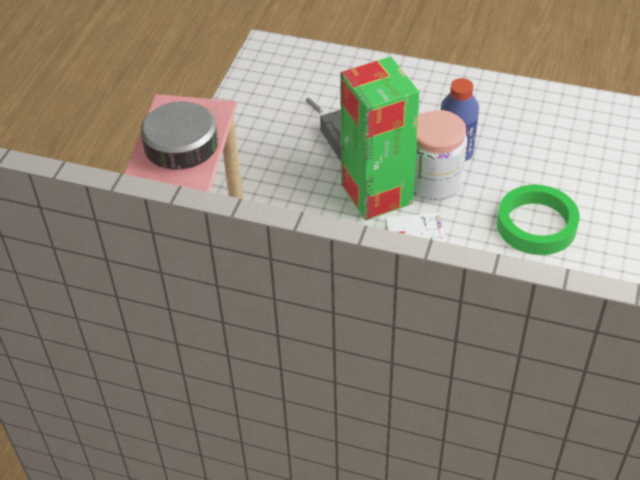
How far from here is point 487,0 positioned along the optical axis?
10.137ft

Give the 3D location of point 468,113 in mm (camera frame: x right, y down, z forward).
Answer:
(193, -165, 1343)

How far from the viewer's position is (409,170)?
4.273 feet

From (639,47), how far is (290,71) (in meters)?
1.703

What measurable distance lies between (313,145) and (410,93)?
0.258m

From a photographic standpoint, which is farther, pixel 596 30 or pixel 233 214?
pixel 596 30

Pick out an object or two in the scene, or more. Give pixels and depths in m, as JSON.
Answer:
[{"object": "box", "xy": [378, 136], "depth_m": 1.233}]

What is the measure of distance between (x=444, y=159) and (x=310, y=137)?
231 mm

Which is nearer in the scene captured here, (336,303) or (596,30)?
(336,303)

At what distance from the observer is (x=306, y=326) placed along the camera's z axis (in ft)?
2.651

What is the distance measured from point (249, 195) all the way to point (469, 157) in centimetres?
30.4

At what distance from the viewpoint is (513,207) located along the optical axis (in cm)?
133.8

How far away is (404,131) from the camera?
124.7 centimetres

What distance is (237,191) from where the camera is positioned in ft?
4.307

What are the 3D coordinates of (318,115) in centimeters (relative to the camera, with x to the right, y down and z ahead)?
(-0.2, -17.8, 147.5)

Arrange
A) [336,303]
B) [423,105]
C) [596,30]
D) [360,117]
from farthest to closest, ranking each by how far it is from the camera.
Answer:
[596,30]
[423,105]
[360,117]
[336,303]

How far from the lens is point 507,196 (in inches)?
52.22

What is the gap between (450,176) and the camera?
1.321 m
